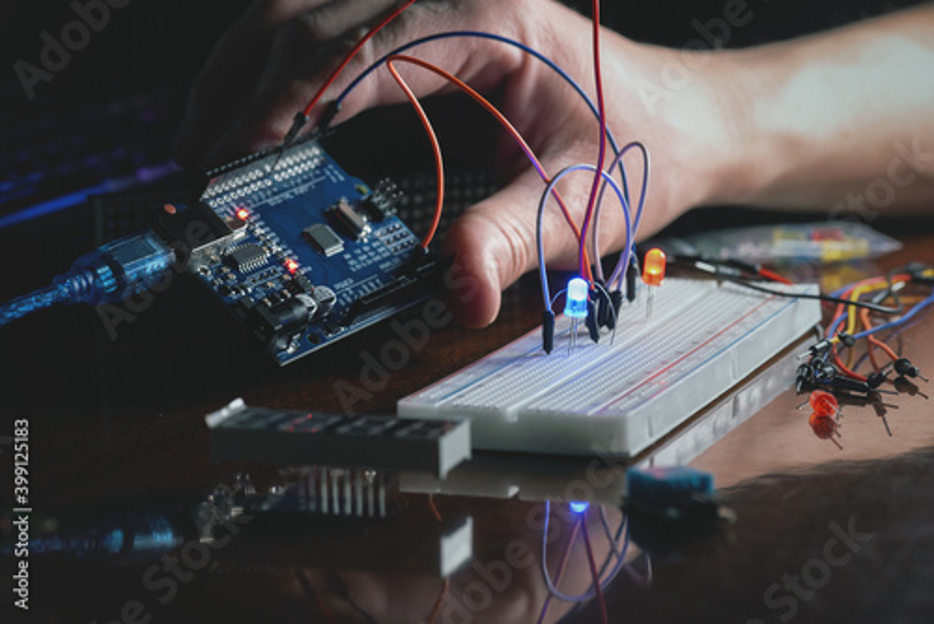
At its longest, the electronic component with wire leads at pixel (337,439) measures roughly 2.1in.
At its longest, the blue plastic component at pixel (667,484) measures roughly 0.7in.
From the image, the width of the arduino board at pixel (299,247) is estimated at 2.0in.
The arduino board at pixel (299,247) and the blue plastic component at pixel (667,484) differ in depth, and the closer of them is the blue plastic component.
